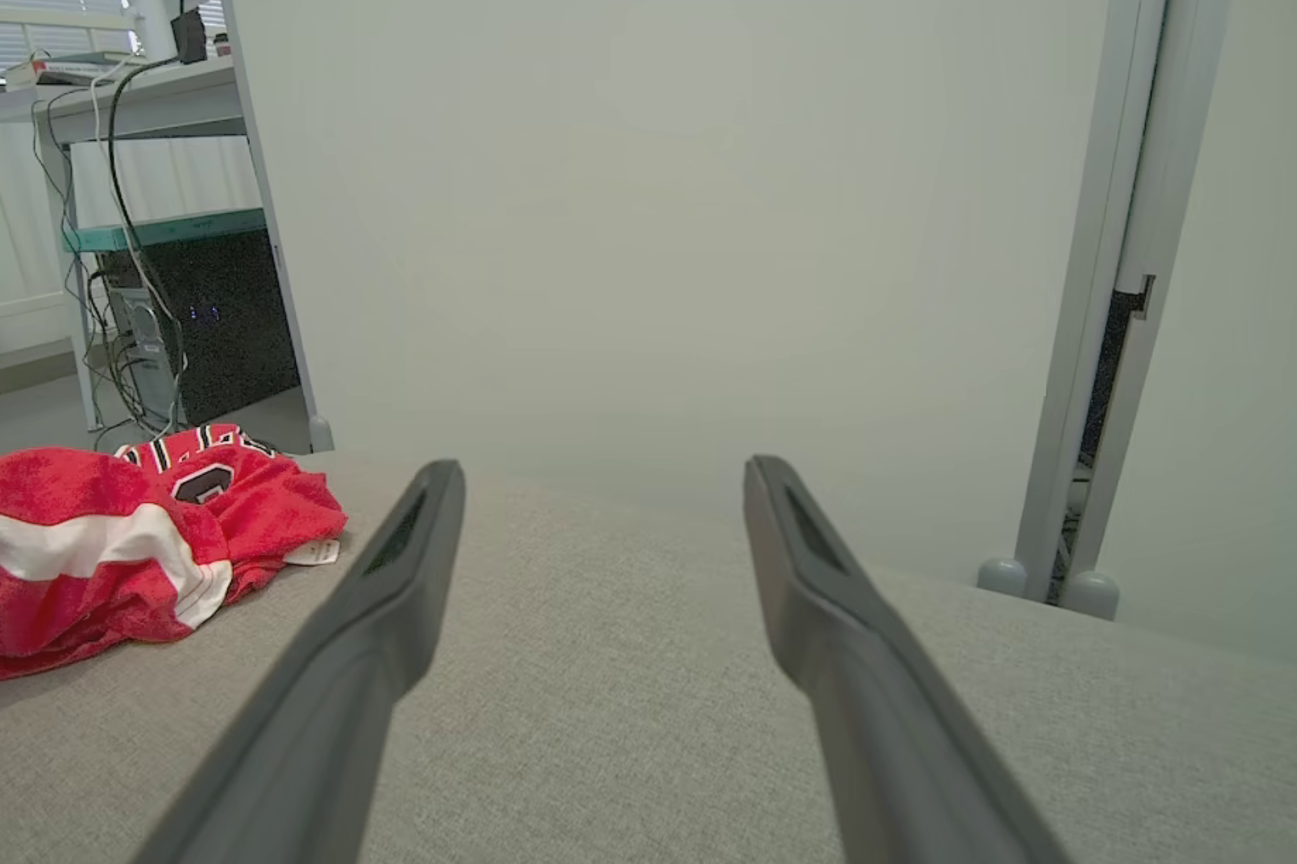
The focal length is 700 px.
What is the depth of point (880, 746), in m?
0.064
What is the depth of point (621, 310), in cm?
74.8
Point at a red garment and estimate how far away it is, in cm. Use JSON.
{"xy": [27, 557], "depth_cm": 32.3}
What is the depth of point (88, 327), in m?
1.462
